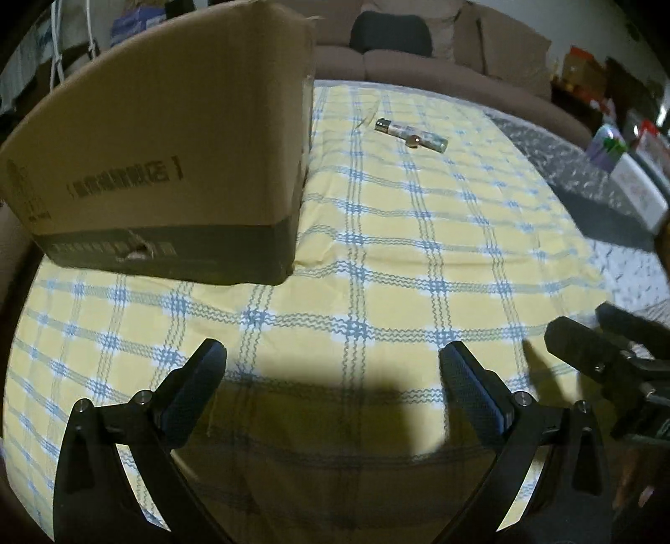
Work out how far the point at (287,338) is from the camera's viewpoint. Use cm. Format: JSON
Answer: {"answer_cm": 11}
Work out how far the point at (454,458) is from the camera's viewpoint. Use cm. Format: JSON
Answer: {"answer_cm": 8}
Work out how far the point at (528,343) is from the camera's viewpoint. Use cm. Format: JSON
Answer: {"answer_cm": 11}
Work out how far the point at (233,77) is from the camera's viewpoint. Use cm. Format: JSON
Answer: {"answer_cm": 5}
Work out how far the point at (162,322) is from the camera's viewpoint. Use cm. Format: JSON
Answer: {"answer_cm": 11}
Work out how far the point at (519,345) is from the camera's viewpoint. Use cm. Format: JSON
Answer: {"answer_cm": 11}
